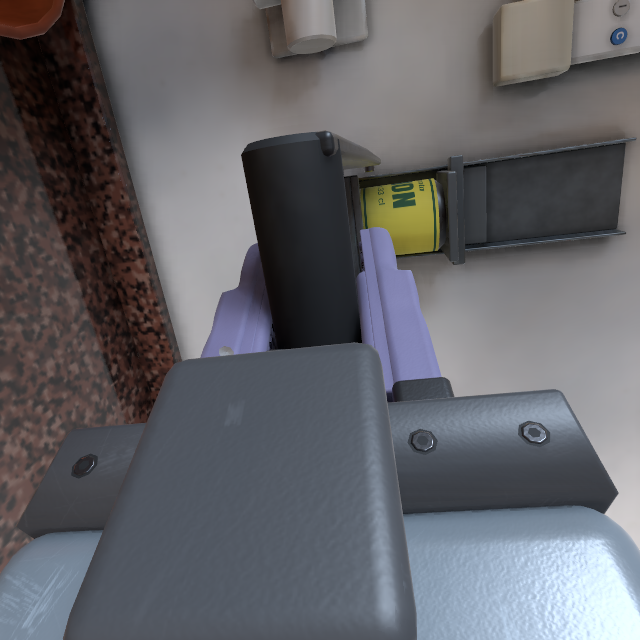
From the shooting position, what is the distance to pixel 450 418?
0.229ft

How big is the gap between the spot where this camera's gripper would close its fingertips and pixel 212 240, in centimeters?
34.3

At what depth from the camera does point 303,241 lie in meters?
0.100

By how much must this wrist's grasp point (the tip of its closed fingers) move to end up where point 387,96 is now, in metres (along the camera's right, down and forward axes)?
(0.065, -0.196, 0.235)

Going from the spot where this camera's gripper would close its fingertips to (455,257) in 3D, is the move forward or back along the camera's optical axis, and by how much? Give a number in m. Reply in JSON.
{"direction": "forward", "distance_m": 0.198}

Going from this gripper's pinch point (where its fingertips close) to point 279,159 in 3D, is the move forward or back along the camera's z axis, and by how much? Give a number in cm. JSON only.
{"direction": "back", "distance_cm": 6.3}

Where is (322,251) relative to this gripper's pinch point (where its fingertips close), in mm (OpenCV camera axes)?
(0, 4, -55)

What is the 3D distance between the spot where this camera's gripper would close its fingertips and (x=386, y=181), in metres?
0.293

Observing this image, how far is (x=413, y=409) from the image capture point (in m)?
0.072

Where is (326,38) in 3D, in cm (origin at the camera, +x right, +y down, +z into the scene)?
(0.5, -22.6, 32.4)

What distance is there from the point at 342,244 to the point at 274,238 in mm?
18

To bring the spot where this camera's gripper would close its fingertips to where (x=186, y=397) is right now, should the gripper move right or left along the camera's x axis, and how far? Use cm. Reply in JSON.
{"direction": "left", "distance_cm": 1.8}

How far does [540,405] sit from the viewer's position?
69 millimetres

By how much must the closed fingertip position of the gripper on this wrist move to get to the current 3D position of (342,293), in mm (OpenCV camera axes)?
(5, 14, -49)

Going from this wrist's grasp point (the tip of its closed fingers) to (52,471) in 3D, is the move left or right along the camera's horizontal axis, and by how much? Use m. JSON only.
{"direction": "left", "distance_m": 0.050}

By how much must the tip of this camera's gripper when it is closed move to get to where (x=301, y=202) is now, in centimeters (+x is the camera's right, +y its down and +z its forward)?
(-0.5, -0.8, -5.9)

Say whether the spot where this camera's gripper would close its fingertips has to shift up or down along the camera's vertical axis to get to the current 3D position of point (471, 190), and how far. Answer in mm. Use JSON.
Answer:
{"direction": "up", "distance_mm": 107}

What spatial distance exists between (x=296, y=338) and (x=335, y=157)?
48 mm

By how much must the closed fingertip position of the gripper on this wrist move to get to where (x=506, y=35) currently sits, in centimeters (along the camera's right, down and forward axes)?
(15.4, -21.5, 17.8)

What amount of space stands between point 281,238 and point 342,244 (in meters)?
0.016
